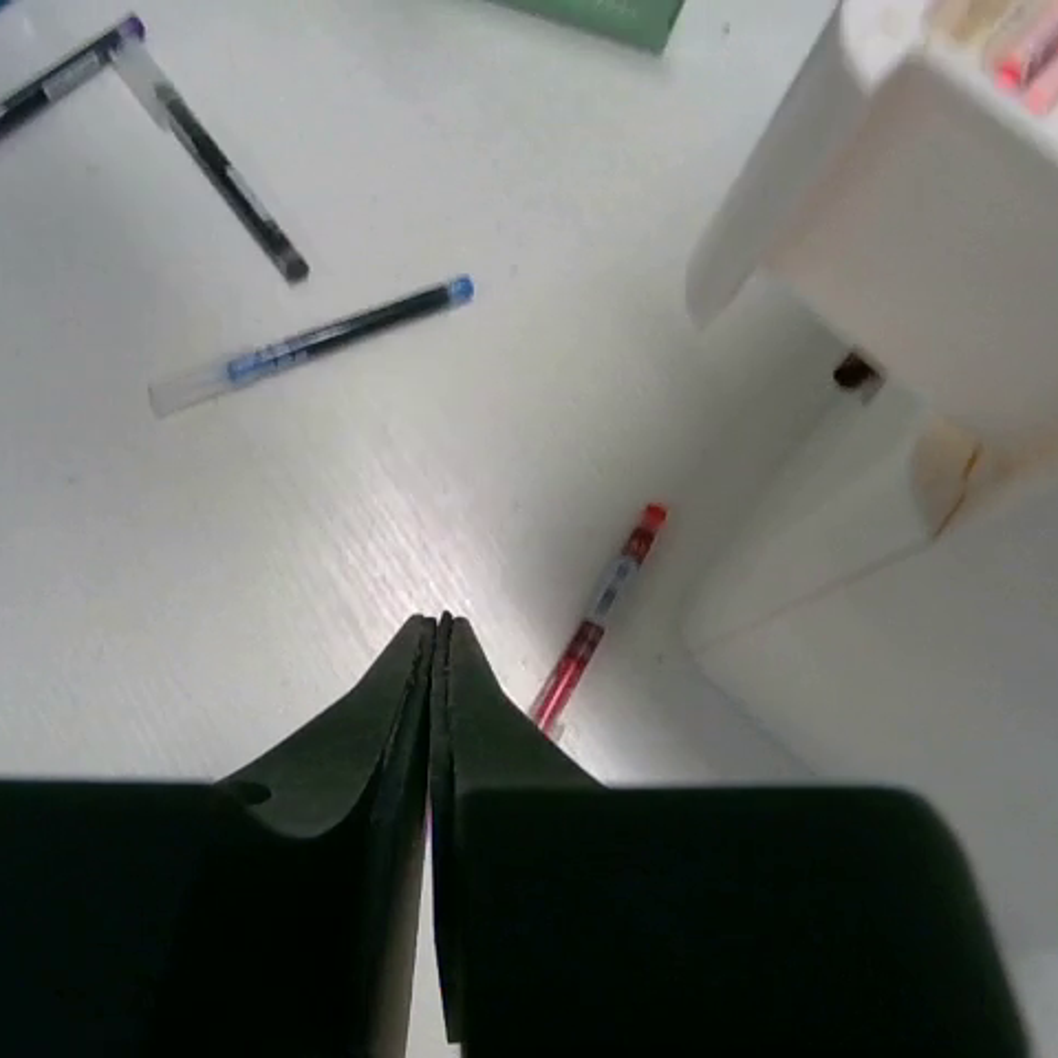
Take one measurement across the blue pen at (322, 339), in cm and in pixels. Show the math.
Actual size ≈ 14.3 cm
Edges: (150, 403), (473, 284)
Size in the image = sqrt((473 - 150)^2 + (403 - 284)^2) = 344 px
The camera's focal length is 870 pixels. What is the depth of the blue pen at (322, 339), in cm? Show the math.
Distance = focal length * actual size / size in the image = 870 * 14.3 / 344 = 36.2 cm
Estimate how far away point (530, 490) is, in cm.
35.5
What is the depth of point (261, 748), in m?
0.309
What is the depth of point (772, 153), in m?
0.168
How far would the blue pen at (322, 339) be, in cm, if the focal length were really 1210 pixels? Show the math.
Distance = focal length * actual size / size in the image = 1210 * 14.3 / 344 = 50.3 cm
